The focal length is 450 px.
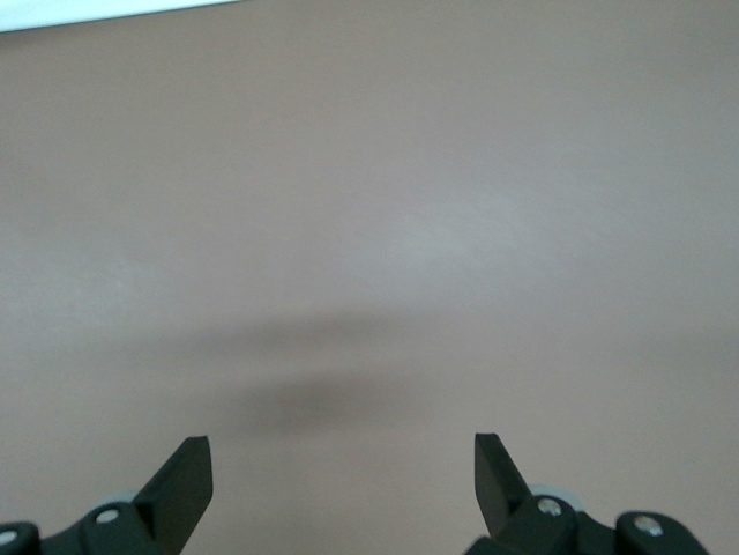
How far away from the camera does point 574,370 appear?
1.424 ft

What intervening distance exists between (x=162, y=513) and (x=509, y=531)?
0.087m

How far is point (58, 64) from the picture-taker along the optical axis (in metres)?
0.476

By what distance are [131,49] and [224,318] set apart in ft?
0.995

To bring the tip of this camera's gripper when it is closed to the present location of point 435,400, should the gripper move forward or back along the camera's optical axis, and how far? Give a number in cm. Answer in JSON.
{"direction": "forward", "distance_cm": 28.0}

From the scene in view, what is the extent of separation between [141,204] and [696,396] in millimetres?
589

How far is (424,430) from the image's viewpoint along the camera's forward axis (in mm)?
444

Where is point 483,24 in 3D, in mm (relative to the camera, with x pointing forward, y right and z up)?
(443, 111, 254)

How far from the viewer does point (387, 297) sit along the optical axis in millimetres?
448

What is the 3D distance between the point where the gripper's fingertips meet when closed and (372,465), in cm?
31.1

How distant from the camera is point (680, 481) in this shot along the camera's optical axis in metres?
0.426

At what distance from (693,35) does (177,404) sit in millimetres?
631

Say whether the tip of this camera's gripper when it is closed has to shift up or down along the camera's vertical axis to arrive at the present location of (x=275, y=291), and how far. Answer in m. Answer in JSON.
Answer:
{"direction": "up", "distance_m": 0.047}

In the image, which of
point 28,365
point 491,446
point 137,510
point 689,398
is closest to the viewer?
point 137,510

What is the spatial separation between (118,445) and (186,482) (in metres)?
0.415

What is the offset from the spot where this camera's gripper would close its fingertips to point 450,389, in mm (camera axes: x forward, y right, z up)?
(279, 89, -49)

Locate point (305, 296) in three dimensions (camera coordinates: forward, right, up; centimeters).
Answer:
(45.4, -6.8, -1.7)

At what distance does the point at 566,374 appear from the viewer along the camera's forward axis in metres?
0.434

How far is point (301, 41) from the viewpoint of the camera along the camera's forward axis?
1.497ft

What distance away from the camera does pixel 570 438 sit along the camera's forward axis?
0.433 m

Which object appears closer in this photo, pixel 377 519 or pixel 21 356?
pixel 377 519

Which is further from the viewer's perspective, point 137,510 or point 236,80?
point 236,80

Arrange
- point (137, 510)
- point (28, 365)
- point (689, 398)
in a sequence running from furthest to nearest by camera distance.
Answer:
point (28, 365) > point (689, 398) > point (137, 510)

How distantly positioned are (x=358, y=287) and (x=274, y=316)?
0.091m

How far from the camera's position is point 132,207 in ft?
1.537

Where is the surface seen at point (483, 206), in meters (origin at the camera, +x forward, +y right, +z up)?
(0.442, 0.110, 0.072)

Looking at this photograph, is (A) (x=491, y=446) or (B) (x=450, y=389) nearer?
(A) (x=491, y=446)
